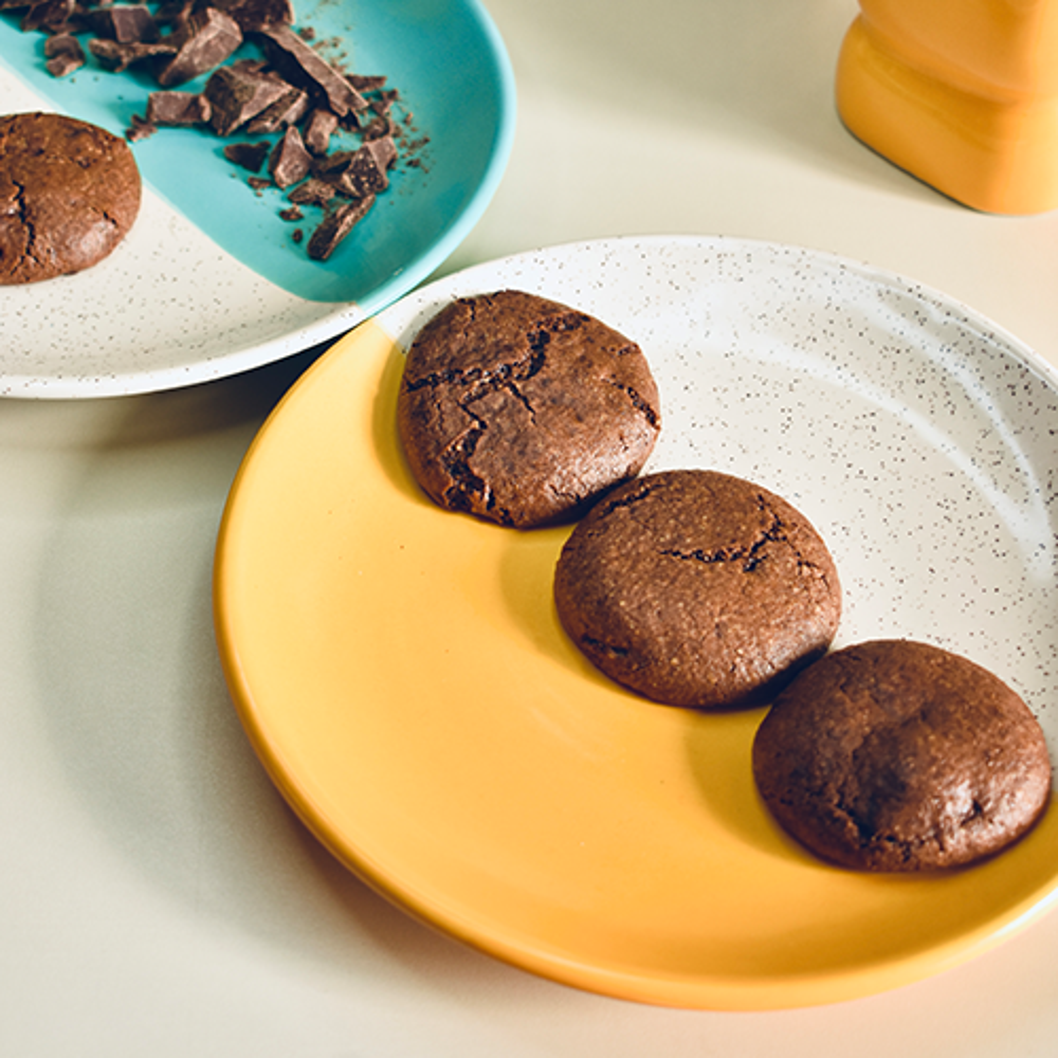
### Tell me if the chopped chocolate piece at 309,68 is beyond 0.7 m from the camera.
no

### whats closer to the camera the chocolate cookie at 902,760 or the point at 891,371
the chocolate cookie at 902,760

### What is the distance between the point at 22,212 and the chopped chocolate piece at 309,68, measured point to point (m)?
0.095 m

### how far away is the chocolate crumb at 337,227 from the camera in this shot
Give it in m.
0.382 m

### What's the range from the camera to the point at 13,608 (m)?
0.326 m

